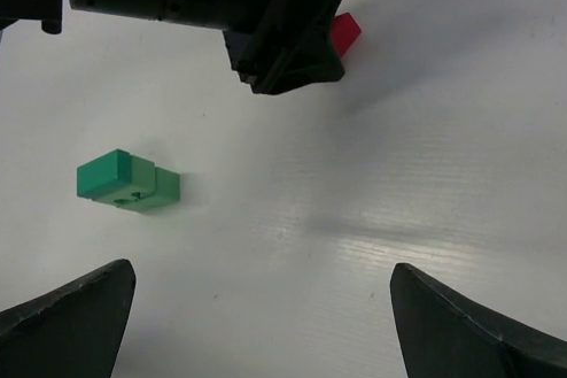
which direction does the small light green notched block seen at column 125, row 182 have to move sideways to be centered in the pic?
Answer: right
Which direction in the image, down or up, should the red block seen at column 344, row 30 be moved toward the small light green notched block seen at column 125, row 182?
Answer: down
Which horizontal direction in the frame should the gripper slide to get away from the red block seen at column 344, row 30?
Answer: left
